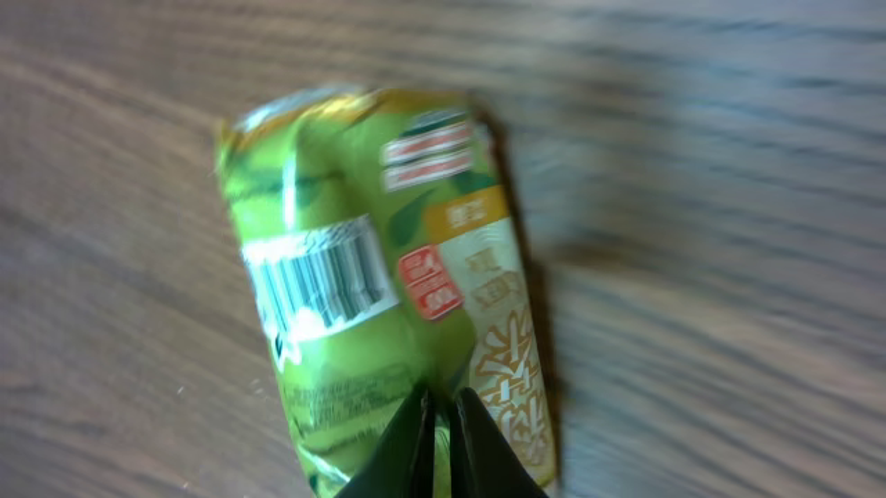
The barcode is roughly 0.018 m across.
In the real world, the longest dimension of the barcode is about 0.028 m.
